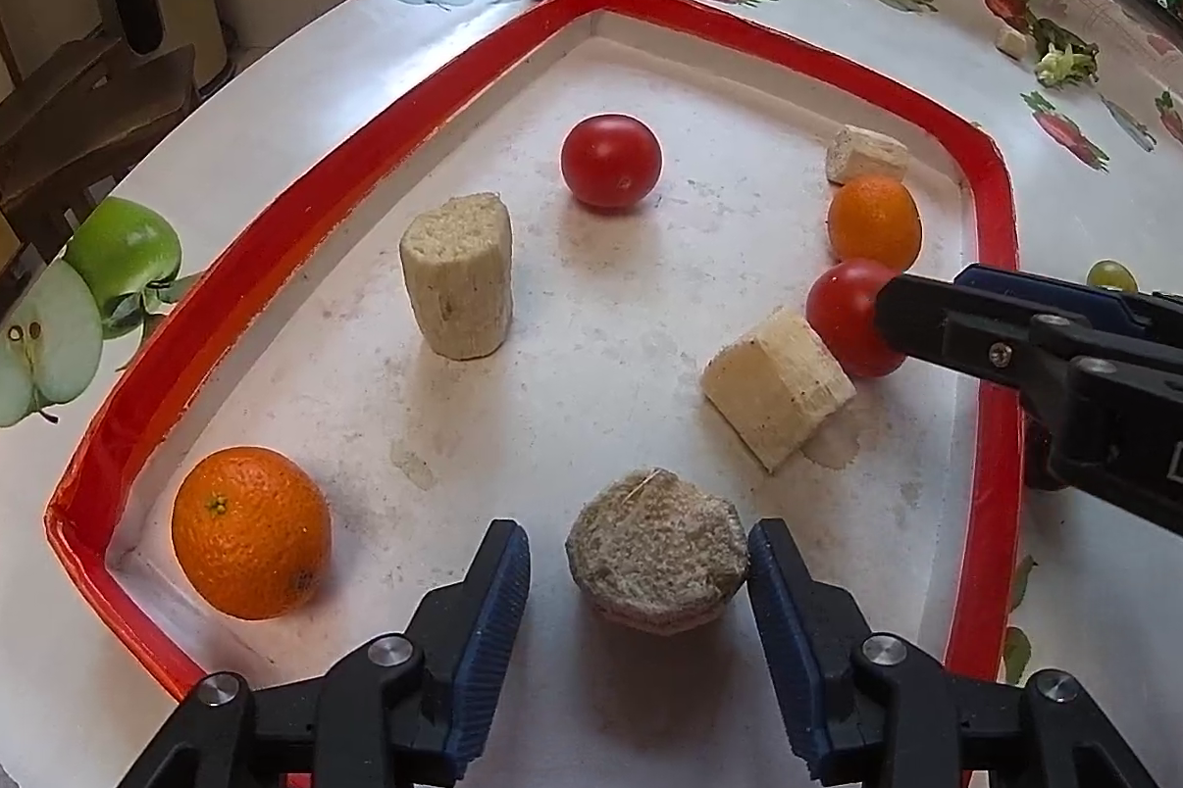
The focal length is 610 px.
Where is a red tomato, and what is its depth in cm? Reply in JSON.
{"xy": [844, 316], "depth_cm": 15.5}
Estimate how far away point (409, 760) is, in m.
0.063
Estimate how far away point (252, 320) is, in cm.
14.1
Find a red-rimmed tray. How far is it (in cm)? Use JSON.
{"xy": [293, 247], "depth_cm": 14.8}
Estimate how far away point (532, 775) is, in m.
0.106
